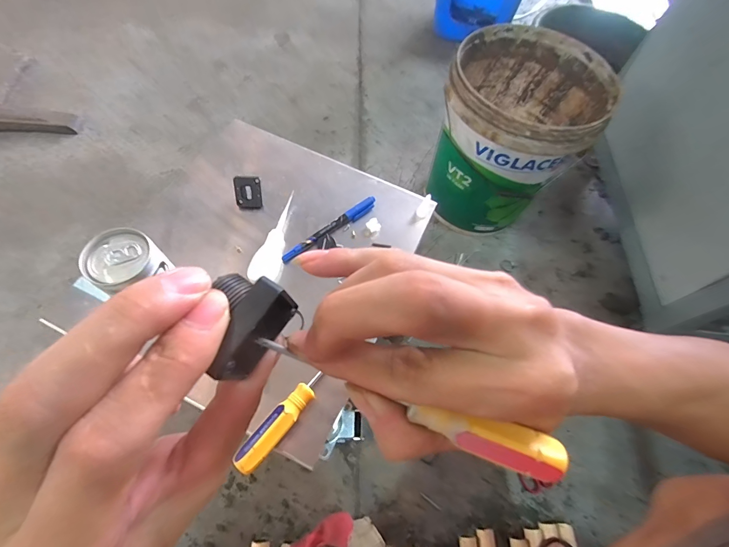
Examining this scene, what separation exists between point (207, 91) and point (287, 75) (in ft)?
0.867

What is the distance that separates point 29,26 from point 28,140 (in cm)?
63.0

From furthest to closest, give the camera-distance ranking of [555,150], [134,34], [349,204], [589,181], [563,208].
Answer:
[134,34] > [589,181] > [563,208] > [555,150] > [349,204]

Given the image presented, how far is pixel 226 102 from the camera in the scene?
1.079 metres

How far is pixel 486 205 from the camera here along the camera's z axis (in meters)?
0.780

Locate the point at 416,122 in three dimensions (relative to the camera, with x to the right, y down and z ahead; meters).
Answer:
(0.162, -0.471, 1.079)

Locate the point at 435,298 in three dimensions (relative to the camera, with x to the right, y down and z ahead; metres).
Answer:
(0.021, 0.007, 0.101)

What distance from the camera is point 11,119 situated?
38.04 inches

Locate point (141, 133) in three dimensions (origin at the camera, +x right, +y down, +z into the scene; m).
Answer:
(-0.643, -0.406, 0.998)

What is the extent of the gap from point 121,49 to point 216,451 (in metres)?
1.575

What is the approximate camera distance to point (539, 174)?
684mm

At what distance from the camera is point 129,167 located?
93.2 cm

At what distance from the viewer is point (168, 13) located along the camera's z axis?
132.0 cm

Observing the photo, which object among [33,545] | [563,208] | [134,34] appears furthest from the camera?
[134,34]

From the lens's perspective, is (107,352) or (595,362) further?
(595,362)

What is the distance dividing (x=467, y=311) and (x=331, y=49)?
139.9 cm

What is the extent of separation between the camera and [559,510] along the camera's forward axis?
2.072 ft

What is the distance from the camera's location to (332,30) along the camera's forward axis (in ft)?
4.231

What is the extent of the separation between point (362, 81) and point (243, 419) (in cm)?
124.4

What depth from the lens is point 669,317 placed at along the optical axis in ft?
2.194

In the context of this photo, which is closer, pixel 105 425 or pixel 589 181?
pixel 105 425

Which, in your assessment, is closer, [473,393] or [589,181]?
[473,393]

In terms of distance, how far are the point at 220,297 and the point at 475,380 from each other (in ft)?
0.290
